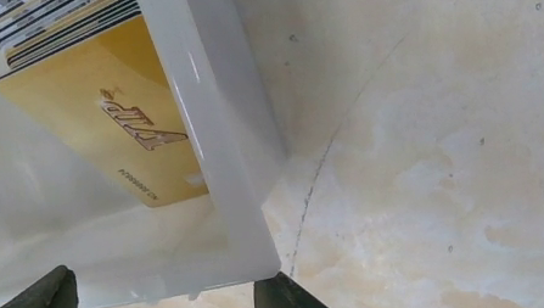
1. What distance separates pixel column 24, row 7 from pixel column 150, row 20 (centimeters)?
4.9 centimeters
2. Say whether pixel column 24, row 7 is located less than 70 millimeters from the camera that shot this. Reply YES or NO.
NO
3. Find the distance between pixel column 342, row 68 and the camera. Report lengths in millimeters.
193 millimeters
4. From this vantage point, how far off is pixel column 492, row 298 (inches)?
8.0 inches
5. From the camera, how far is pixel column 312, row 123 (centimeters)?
20.0 centimeters
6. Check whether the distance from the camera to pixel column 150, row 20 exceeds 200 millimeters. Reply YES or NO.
NO
